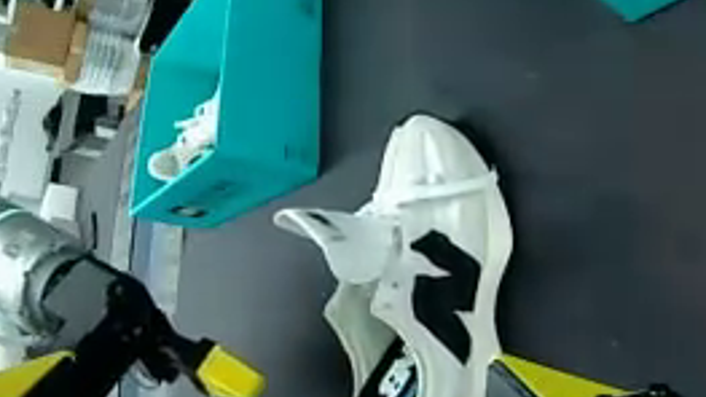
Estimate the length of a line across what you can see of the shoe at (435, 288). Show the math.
Actual size ≈ 13.8 cm
Opposite edges: (326, 318), (502, 270)
Apparent size = √((502 - 326)² + (318 - 270)²) = 182 px
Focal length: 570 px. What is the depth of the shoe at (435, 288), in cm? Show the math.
Distance from the camera = focal length · actual size / apparent size = 570 · 13.8 / 182 = 43.2 cm
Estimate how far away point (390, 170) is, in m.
0.471
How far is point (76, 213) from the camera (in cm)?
241.3
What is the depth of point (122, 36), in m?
2.973
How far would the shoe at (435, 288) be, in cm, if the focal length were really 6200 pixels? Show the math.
Distance from the camera = focal length · actual size / apparent size = 6200 · 13.8 / 182 = 470.1 cm
